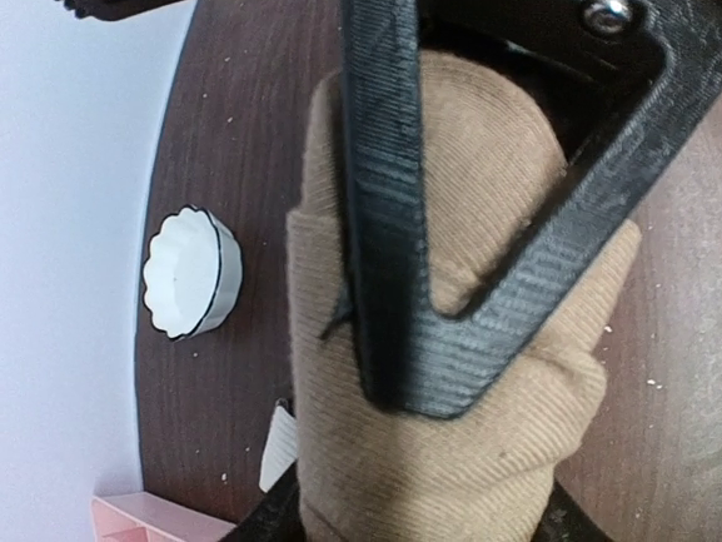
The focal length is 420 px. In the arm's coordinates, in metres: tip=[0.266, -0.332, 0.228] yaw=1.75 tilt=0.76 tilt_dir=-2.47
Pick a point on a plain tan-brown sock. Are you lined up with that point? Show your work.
Plain tan-brown sock: pixel (382, 476)
Going straight down, the gripper lands at: (416, 473)
Gap right in the picture: about 0.011 m, ignoring height (the point only appears left of the landing spot because of the viewpoint)
Gap up in the picture: about 0.011 m
Picture right, in the arm's axes = (cos(yaw), sin(yaw)) = (cos(1.75), sin(1.75)) = (-0.178, 0.984)
Picture up, in the arm's axes = (-sin(yaw), cos(yaw)) = (-0.984, -0.178)
Move = gap right * picture right + gap up * picture up = 0.011 * (-0.178, 0.984) + 0.011 * (-0.984, -0.178) = (-0.013, 0.009) m
New position = tip + move = (0.266, -0.332) + (-0.013, 0.009) = (0.253, -0.323) m
Length of the move = sqrt((-0.013)^2 + 0.009^2) = 0.016 m
Lined up (within 0.02 m)? 0.016 < 0.02, so yes
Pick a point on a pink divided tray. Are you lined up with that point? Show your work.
Pink divided tray: pixel (132, 517)
Going straight down, the gripper lands at: (416, 473)
Gap right in the picture: about -0.378 m
Gap up in the picture: about -0.169 m
Picture right, in the arm's axes = (cos(yaw), sin(yaw)) = (cos(1.75), sin(1.75)) = (-0.178, 0.984)
Picture up, in the arm's axes = (-sin(yaw), cos(yaw)) = (-0.984, -0.178)
Move = gap right * picture right + gap up * picture up = -0.378 * (-0.178, 0.984) + (-0.169) * (-0.984, -0.178) = (0.234, -0.342) m
New position = tip + move = (0.266, -0.332) + (0.234, -0.342) = (0.500, -0.674) m
Length of the move = sqrt(0.234^2 + (-0.342)^2) = 0.414 m
Lined up (within 0.02 m)? 0.414 >= 0.02, so no
